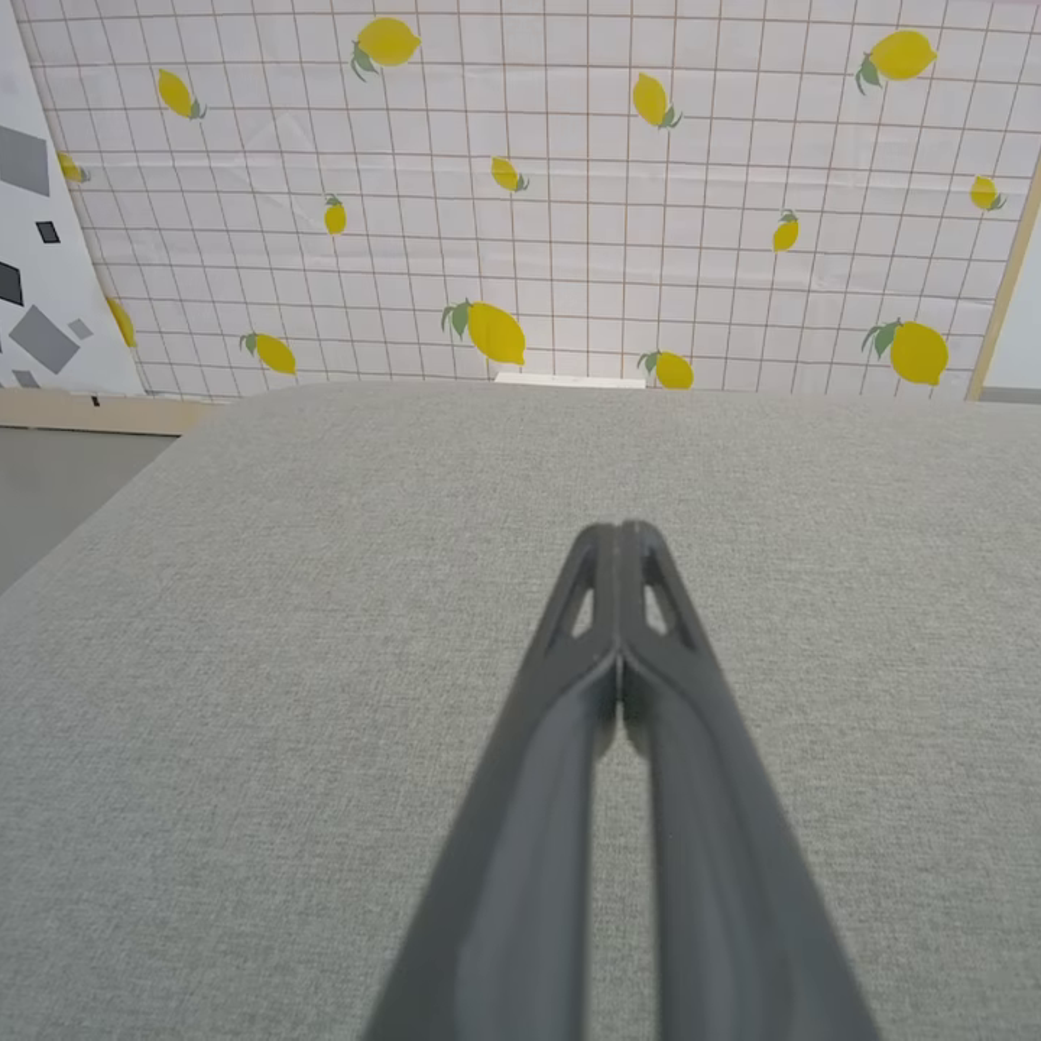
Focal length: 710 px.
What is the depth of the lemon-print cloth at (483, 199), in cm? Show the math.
True size: about 122.4 cm
Edges: (77, 199), (1027, 199)
Size in the image = 1027 - 77 = 950 px
Distance = focal length * true size / size in the image = 710 * 122.4 / 950 = 91.5 cm
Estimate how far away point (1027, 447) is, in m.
0.42
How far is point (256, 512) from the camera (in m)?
0.36
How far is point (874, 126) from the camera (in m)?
0.81
